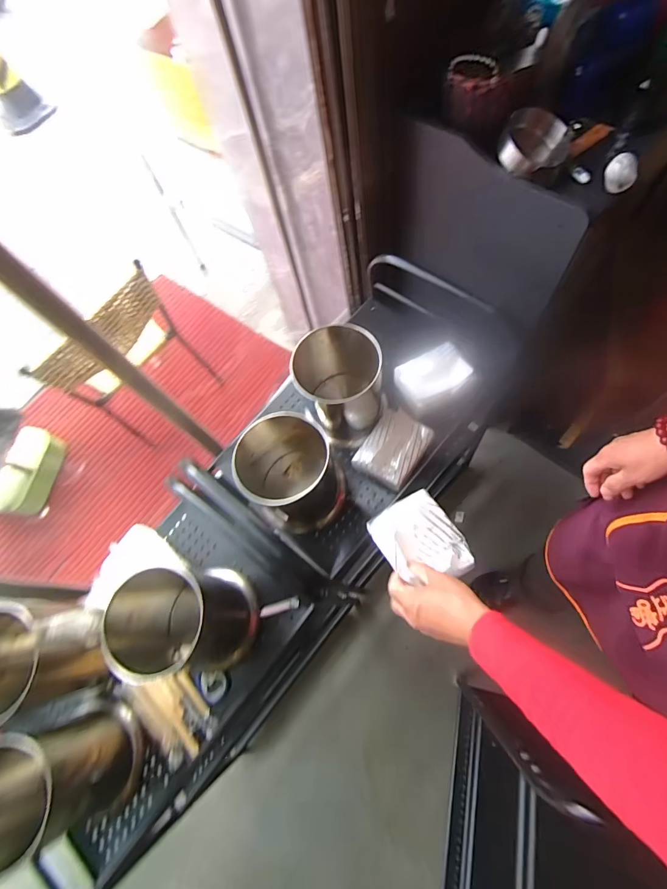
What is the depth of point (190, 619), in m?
0.50
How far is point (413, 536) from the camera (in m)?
0.48
